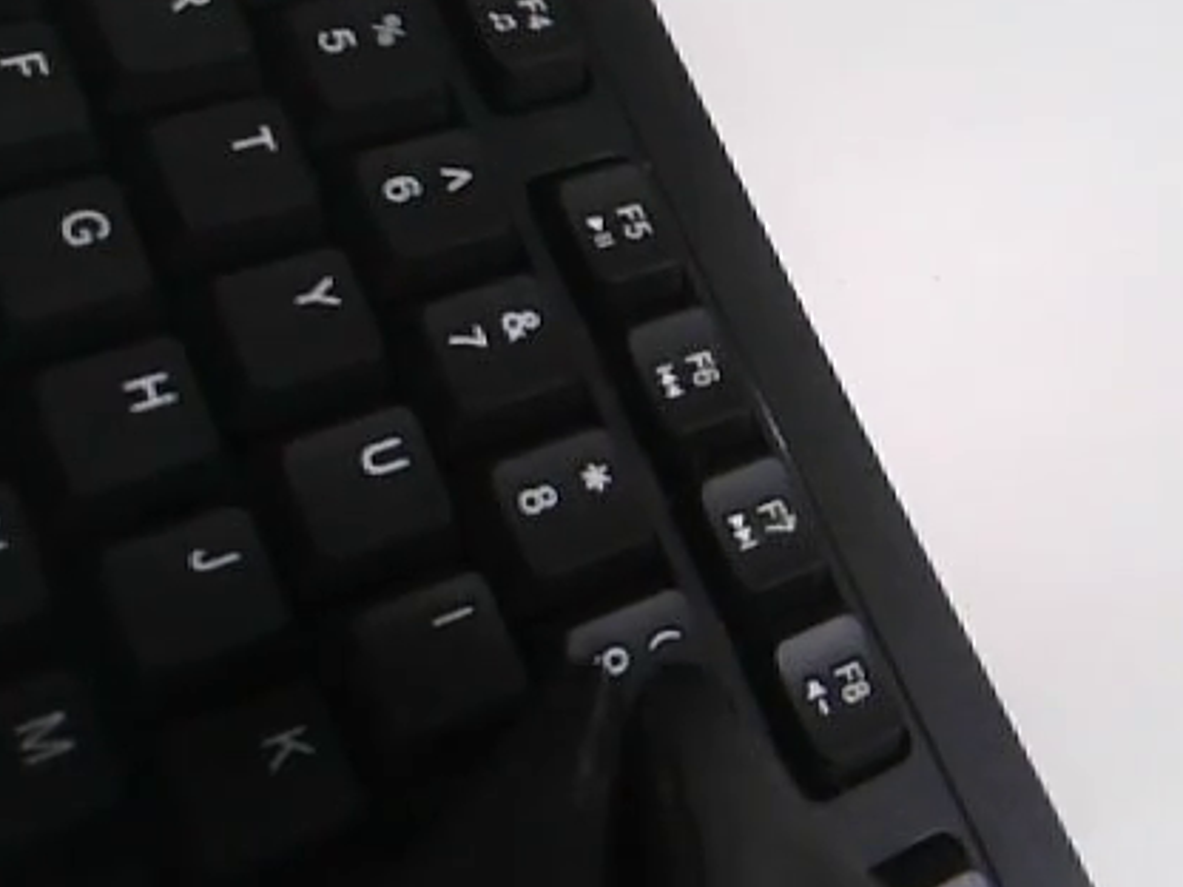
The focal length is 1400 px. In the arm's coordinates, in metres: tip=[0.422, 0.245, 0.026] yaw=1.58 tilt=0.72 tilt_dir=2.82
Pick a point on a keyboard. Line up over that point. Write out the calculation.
Keyboard: pixel (260, 345)
Where the gripper would land: (569, 845)
Error right in the image: about -0.034 m
Error up in the image: about 0.049 m
Image right, in the arm's axes = (cos(yaw), sin(yaw)) = (cos(1.58), sin(1.58)) = (-0.009, 1.000)
Image up, in the arm's axes = (-sin(yaw), cos(yaw)) = (-1.000, -0.009)
Move = error right * image right + error up * image up = -0.034 * (-0.009, 1.000) + 0.049 * (-1.000, -0.009) = (-0.049, -0.034) m
New position = tip + move = (0.422, 0.245) + (-0.049, -0.034) = (0.373, 0.211) m
Distance to move = sqrt((-0.049)^2 + (-0.034)^2) = 0.060 m
Lined up already (within 0.02 m)? 0.060 >= 0.02, so no
